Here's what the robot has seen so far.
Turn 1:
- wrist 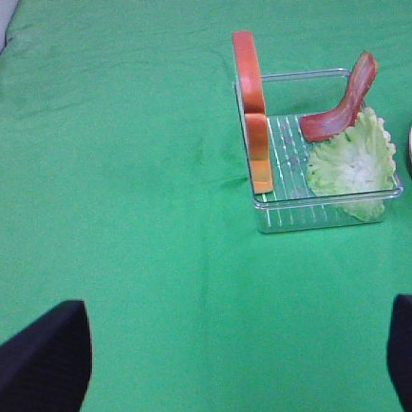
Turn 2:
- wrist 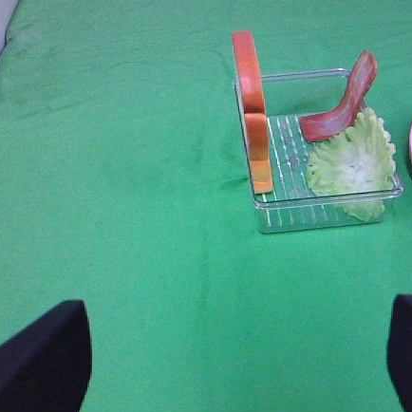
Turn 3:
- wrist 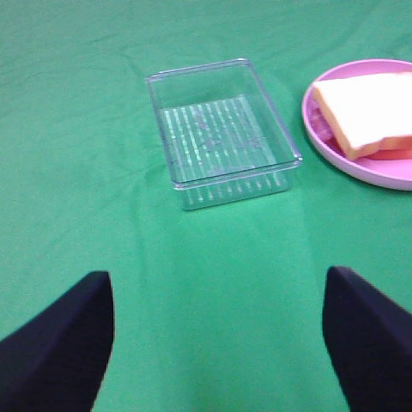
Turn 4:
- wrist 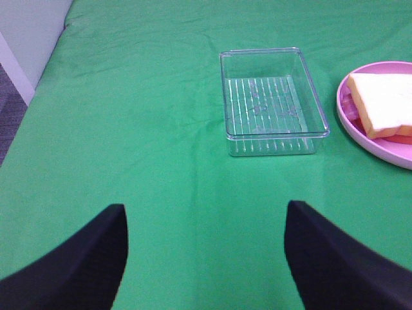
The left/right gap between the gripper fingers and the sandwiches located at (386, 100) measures 0.252 m to the right.
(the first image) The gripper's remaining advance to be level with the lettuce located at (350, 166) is 0.365 m.
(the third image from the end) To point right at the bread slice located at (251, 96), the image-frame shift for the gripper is up.
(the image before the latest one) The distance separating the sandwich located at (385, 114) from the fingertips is 0.402 m.
